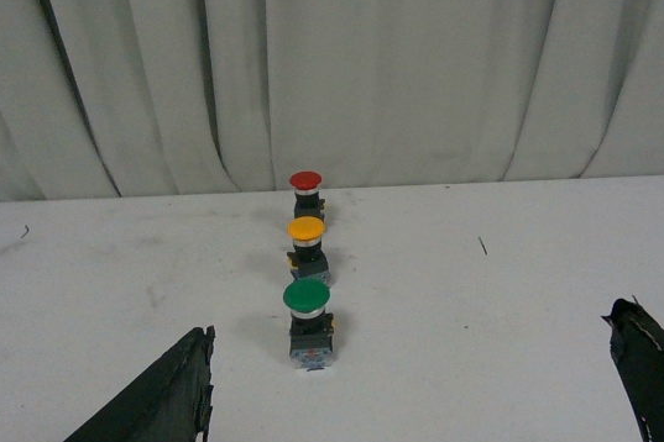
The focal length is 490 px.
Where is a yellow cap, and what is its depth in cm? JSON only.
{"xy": [306, 229], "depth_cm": 48.8}
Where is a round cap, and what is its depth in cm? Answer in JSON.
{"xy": [306, 294], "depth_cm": 40.2}
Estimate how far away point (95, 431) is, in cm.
7.1
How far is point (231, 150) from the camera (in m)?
0.666
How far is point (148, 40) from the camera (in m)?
0.568
